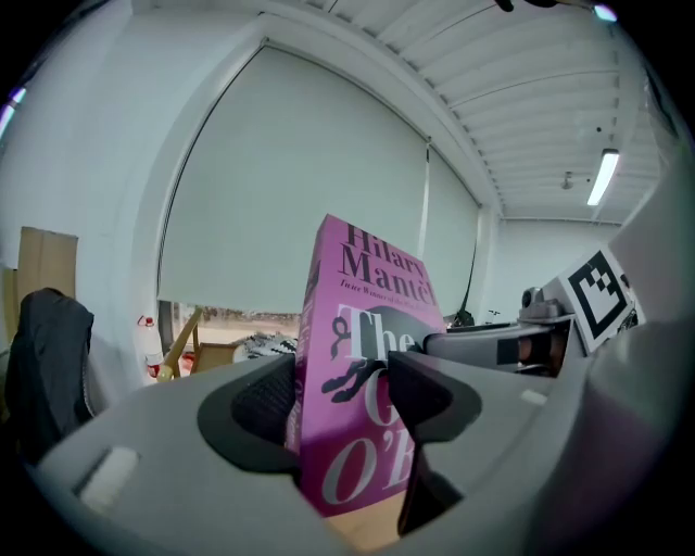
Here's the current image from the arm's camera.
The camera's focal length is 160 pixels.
1. In this image, is the book at (364, 357) over 0.058 m away from the camera? (yes/no)
Yes
2. Q: distance between pixel (430, 228) and pixel (437, 166)? Round it.
Approx. 0.74 m
3. What distance separates pixel (430, 228) from the camera? Round it.
Approx. 1.43 m
4. If you measured from the camera, would pixel (437, 166) or pixel (240, 224) be closer?
Pixel (240, 224)
